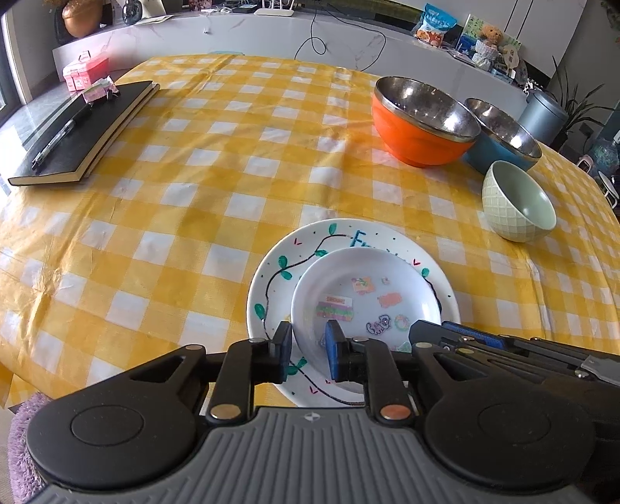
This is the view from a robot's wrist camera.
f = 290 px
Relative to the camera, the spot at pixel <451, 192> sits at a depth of 300 millimetres.
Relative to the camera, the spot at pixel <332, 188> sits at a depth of 269 millimetres.
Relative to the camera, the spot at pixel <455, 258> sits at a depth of 247 millimetres.
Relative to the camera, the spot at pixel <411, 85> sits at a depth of 299 millimetres.
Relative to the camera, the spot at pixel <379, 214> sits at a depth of 261 millimetres.
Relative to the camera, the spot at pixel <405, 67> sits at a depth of 1232 millimetres.
